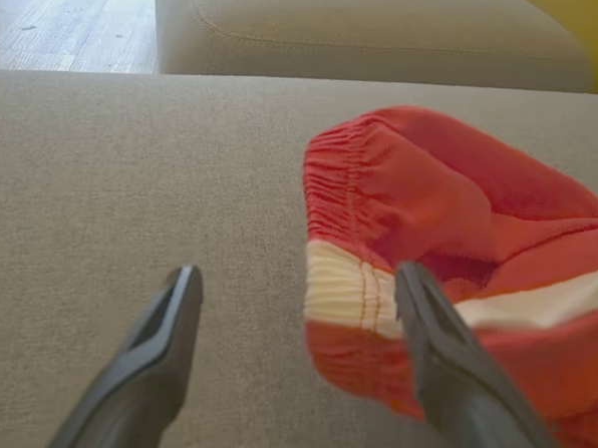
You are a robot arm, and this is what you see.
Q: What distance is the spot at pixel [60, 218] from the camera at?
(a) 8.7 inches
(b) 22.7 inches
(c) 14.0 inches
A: a
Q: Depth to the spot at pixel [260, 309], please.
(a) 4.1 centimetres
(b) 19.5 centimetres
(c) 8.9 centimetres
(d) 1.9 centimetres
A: b
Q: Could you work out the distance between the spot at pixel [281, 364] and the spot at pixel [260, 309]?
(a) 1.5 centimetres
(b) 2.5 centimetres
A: b
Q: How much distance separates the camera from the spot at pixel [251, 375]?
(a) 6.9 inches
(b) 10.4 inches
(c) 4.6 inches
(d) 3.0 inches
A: a
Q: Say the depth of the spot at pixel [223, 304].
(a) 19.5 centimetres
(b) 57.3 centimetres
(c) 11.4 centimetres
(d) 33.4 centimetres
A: a
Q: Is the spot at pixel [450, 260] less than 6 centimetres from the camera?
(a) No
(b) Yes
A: a
